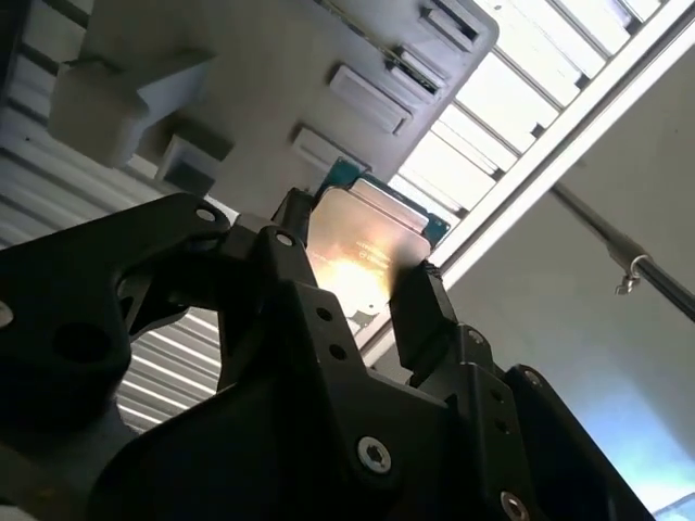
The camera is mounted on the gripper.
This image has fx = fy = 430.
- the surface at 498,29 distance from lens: 26.4 cm
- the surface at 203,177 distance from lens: 31.2 cm
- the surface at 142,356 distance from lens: 42.1 cm
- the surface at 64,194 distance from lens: 33.1 cm
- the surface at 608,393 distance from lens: 166.6 cm
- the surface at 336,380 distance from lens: 7.1 cm
